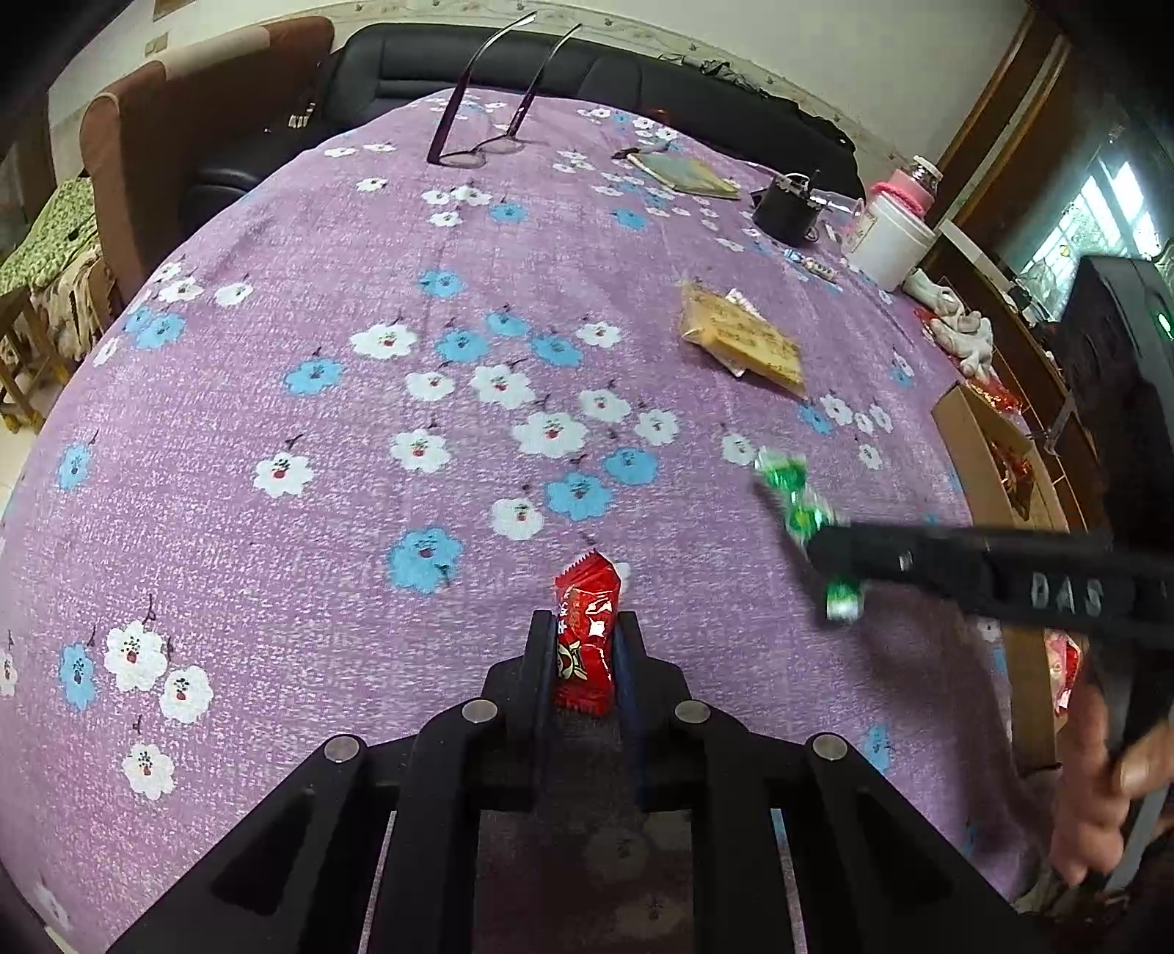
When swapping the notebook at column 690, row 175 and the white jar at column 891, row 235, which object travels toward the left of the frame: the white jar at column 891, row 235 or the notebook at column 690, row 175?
the white jar

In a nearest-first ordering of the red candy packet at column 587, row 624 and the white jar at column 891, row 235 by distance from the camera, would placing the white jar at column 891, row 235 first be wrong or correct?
wrong

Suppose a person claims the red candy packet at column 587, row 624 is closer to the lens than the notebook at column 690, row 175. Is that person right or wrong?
right

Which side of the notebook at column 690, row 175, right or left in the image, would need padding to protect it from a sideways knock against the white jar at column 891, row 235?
right

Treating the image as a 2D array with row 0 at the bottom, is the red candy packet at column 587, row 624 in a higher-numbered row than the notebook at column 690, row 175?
no

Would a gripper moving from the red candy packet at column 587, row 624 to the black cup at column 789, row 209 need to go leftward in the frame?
no

